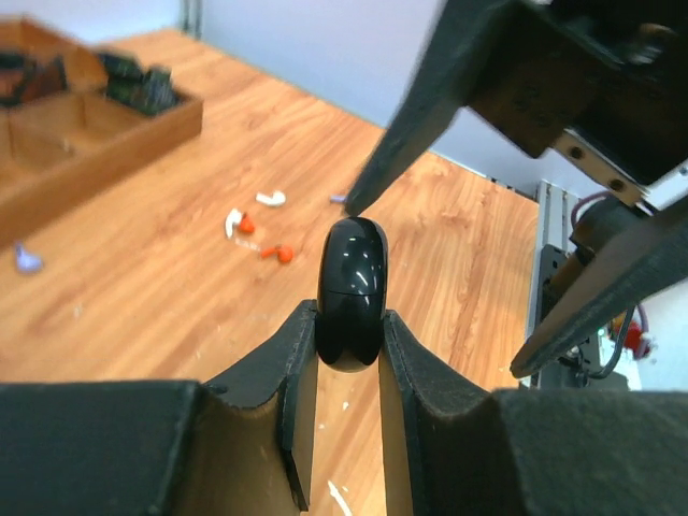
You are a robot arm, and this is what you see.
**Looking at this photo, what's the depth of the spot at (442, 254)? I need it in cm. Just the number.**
50.1

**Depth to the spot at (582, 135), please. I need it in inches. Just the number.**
6.4

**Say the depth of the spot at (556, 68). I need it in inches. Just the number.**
5.7

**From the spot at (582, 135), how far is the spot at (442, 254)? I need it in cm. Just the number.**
34.2

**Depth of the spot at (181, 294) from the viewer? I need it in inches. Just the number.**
14.0

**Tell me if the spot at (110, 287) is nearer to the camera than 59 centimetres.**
Yes

